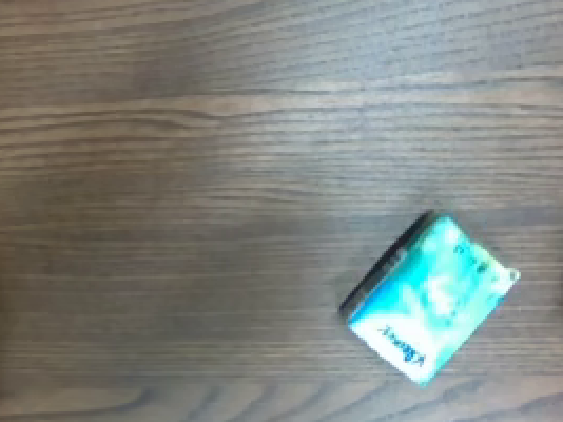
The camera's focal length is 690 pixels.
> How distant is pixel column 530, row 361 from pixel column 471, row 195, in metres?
Approximately 0.094 m.
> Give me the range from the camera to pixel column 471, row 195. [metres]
About 0.375 m from the camera.
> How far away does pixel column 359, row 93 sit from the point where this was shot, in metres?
Its depth is about 0.367 m.
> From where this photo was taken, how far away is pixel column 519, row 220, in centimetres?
Somewhere near 37.8 cm.
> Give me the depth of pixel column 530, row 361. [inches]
Around 15.2 in.
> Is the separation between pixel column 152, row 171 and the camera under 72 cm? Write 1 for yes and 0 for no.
1
